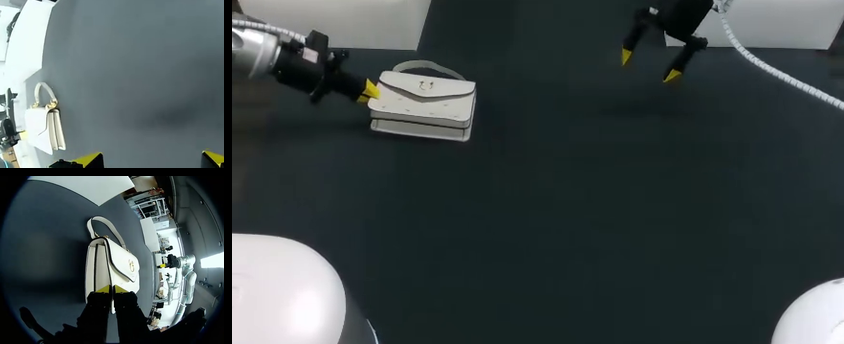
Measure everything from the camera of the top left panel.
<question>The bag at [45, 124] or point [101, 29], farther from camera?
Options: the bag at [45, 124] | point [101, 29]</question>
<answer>the bag at [45, 124]</answer>
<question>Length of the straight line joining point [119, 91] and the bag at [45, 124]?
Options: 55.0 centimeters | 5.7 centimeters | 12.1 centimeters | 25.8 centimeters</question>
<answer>25.8 centimeters</answer>
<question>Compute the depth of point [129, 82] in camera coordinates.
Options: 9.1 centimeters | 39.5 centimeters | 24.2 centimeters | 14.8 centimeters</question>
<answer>24.2 centimeters</answer>
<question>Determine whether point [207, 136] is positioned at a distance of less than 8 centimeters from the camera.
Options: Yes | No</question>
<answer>No</answer>
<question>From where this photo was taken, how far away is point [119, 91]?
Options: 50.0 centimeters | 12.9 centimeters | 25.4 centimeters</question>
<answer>25.4 centimeters</answer>
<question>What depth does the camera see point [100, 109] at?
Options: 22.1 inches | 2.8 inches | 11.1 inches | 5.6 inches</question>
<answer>11.1 inches</answer>
